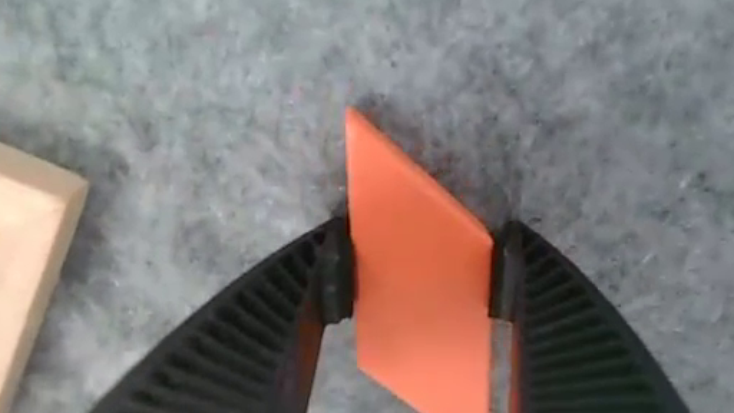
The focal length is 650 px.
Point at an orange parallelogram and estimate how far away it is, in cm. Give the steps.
Position in the image: (419, 277)
Edge pixels: (356, 284), (490, 278)
Span in pixels = sqrt((490 - 356)^2 + (284 - 278)^2) = 134 px
True span: about 2.4 cm
Depth = focal length * true span / span in pixels = 650 * 2.4 / 134 = 11.6 cm
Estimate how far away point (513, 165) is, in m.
0.12
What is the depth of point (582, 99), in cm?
11.9
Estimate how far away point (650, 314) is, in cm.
13.4
